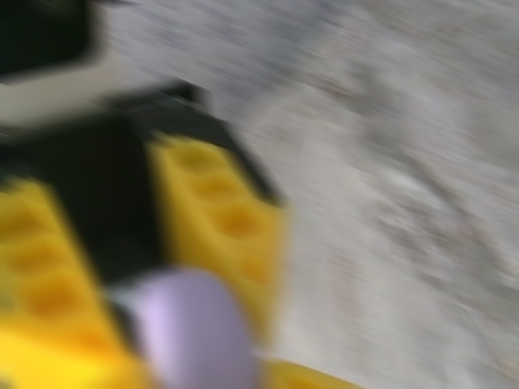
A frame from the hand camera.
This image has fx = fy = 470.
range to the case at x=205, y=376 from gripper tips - 1.8 cm.
